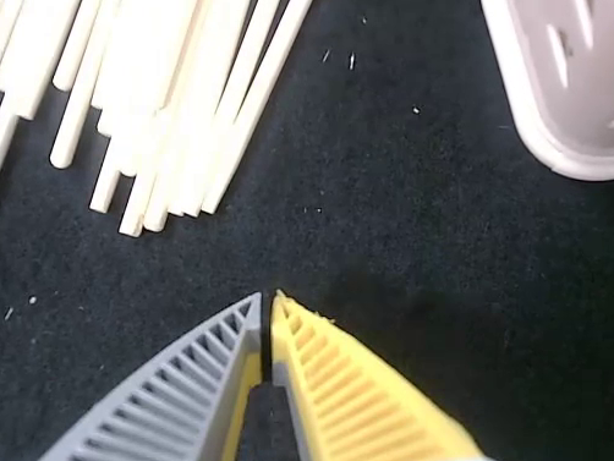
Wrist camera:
[request] Which one's further back, the surface at <70, 92> or the surface at <528, 159>?
[reply] The surface at <70, 92>
[request] What's the depth of the surface at <17, 184> in this frame?
[reply] Roughly 16.5 centimeters
[request] What's the depth of the surface at <487, 78> in this frame?
[reply] Roughly 15.0 centimeters
[request] Estimate depth: the surface at <212, 162>.
[reply] Roughly 15.4 centimeters
